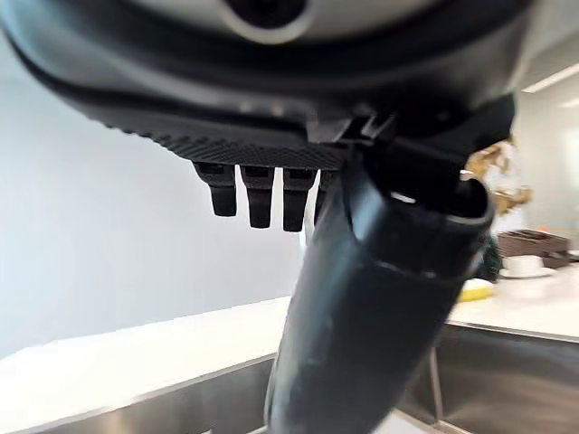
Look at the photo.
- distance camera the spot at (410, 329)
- 63 millimetres
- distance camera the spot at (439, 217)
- 53 millimetres
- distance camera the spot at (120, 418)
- 344 millimetres
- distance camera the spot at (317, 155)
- 74 millimetres
